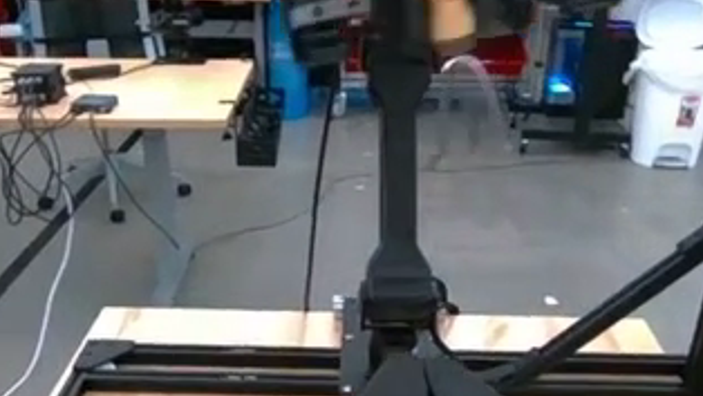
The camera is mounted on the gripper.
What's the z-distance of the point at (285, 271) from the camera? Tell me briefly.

Looks like 2.90 metres.

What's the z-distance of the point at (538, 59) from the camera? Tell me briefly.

Looks like 4.69 metres.

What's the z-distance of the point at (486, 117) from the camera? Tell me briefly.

Looks like 4.89 metres.

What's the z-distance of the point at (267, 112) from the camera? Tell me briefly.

Looks like 2.42 metres.

